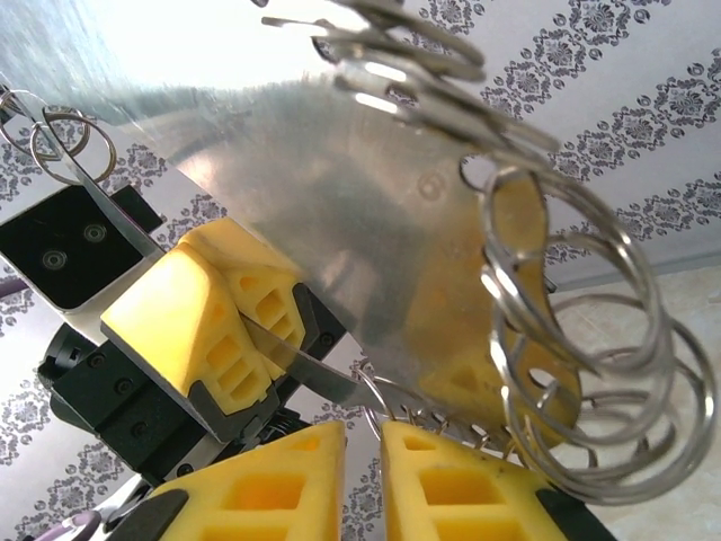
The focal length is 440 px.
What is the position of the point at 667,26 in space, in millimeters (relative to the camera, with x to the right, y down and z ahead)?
(305, -247, 436)

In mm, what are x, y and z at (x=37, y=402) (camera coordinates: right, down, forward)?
(-493, 195, 669)

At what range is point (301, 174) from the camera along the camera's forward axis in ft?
0.212

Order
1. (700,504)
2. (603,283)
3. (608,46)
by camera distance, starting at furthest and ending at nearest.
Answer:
(603,283) > (608,46) > (700,504)

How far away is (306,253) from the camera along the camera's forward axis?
0.077m

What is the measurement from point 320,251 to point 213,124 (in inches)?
1.05

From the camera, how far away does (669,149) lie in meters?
0.535

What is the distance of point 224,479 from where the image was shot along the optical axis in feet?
0.223

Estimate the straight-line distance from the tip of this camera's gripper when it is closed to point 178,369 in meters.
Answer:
0.058

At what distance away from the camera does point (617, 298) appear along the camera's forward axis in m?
0.665

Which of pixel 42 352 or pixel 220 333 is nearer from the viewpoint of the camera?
pixel 220 333

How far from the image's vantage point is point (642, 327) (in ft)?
2.008

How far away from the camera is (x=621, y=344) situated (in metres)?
0.625

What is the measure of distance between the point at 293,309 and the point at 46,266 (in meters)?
0.105

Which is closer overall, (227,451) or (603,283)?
(227,451)

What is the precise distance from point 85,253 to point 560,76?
1.861 feet

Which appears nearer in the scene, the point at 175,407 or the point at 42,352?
the point at 175,407

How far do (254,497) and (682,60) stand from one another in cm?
57.7

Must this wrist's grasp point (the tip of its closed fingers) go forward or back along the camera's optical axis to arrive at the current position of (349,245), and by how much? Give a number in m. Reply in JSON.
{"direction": "back", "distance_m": 0.025}

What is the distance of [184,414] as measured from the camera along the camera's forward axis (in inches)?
6.70

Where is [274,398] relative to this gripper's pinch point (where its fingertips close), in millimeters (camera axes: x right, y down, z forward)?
(-33, 10, 71)

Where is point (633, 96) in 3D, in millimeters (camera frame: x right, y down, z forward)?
(318, -208, 511)

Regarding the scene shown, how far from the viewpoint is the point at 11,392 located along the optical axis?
26.04 inches

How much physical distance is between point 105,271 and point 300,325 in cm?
9.2

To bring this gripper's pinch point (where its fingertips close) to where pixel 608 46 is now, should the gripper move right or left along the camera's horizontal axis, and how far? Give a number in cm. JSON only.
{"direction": "right", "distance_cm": 27.4}

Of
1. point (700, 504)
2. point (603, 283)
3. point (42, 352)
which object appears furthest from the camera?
point (603, 283)

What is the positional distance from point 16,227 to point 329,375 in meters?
0.142
